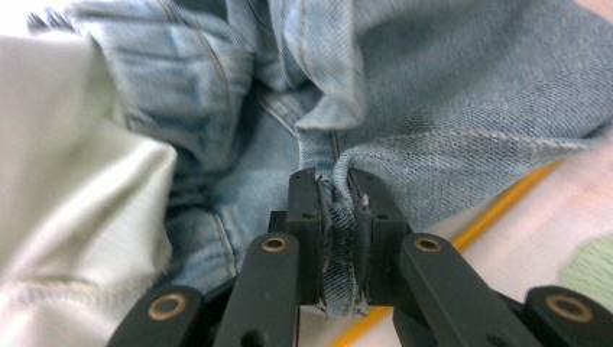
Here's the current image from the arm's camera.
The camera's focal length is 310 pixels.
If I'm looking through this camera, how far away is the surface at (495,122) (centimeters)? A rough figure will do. 10 cm
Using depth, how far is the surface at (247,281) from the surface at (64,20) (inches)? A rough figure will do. 5 in
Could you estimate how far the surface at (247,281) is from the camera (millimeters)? 59 mm
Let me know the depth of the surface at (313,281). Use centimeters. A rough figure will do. 8 cm
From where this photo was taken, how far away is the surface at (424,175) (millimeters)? 105 mm
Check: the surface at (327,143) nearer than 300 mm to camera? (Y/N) Y
